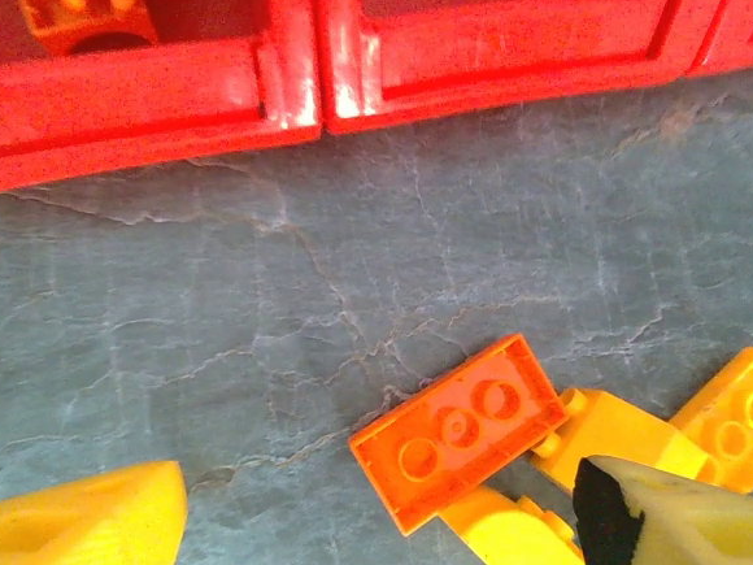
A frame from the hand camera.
Q: How far to go forward till I'm level with the small orange lego @ (429,451)?
A: Around 2.0 in.
Q: How far to go forward till I'm level with the yellow brick @ (606,425)?
A: Around 2.2 in.
Q: With a tolerance of 1.7 in, is the gripper pointed at the yellow brick @ (606,425)? Yes or no?
A: No.
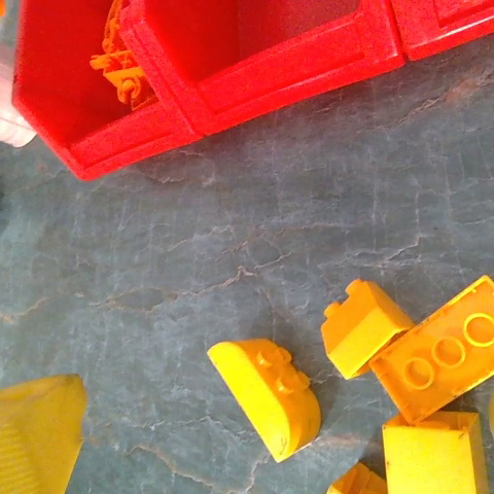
Q: How far to go forward till I'm level with the smaller block @ (361,324)?
A: Around 2.6 in.
Q: How far to go forward till I'm level with the curved yellow lego @ (275,395)?
A: Around 2.6 in.
